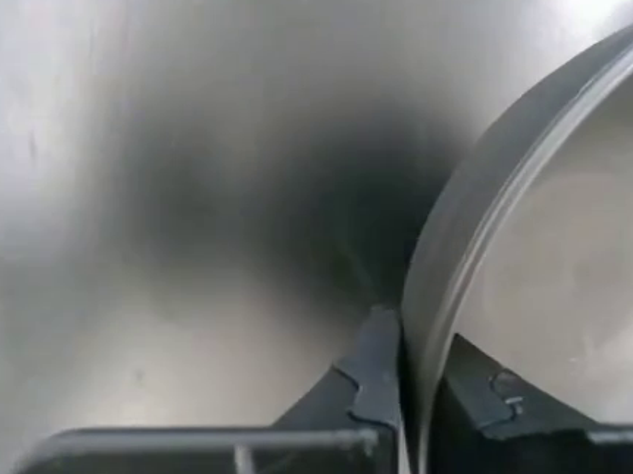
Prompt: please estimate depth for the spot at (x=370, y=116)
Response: 16.7 centimeters

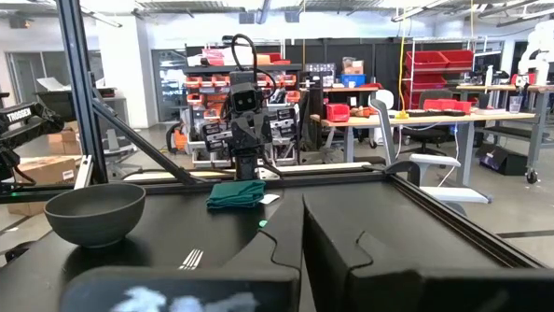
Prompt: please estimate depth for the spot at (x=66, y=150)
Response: 370.9 centimeters

